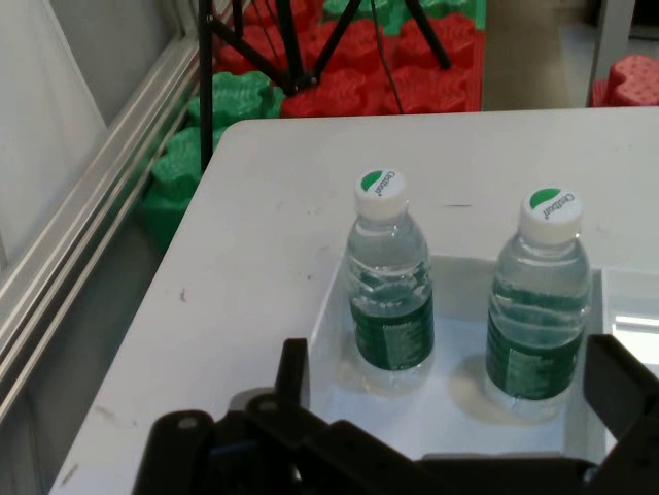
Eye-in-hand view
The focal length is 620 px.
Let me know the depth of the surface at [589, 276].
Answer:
roughly 37.6cm
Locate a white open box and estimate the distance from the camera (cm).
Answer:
[332, 310], 48.3cm
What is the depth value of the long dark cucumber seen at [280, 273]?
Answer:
I can't find the long dark cucumber in this picture.
